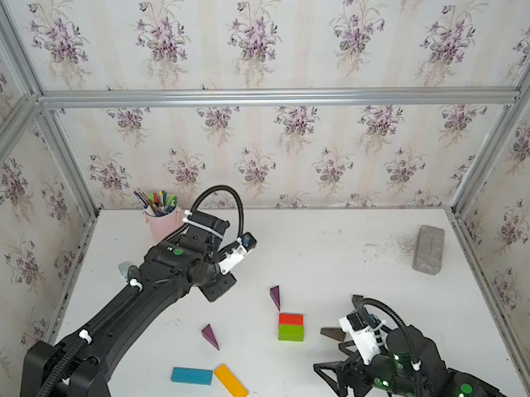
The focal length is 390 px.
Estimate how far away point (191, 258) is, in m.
0.590
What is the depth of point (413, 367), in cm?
55.5
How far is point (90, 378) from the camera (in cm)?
41.6
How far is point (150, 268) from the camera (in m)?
0.567
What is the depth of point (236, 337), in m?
0.942
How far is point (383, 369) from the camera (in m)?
0.653
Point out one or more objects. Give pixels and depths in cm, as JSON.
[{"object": "purple triangle block", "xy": [207, 332], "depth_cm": 93.1}, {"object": "green rectangular block", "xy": [286, 332], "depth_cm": 93.9}, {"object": "colourful pens bundle", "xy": [162, 203], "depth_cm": 109.1}, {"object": "grey rectangular stone block", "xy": [428, 252], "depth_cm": 108.5}, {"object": "teal rectangular block", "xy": [204, 377], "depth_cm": 88.5}, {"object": "yellow rectangular block", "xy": [232, 384], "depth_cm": 88.0}]
